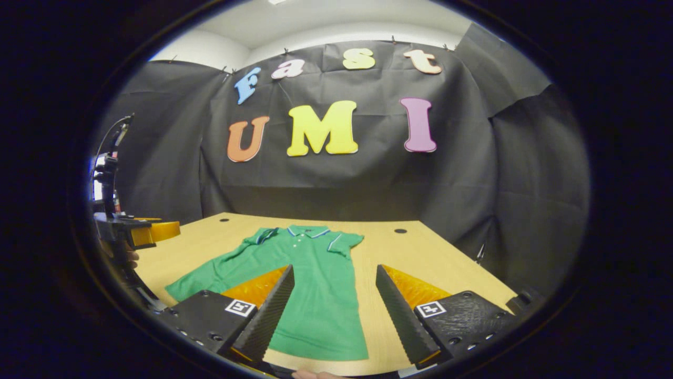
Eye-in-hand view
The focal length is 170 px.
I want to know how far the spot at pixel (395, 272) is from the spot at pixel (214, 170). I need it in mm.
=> 1160 mm
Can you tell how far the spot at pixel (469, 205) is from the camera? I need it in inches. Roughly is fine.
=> 24 in
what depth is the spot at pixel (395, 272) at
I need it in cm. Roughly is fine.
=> 12 cm
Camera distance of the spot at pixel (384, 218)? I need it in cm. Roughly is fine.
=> 80 cm
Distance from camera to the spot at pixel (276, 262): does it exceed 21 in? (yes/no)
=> no
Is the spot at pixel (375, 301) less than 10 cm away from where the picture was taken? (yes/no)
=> no
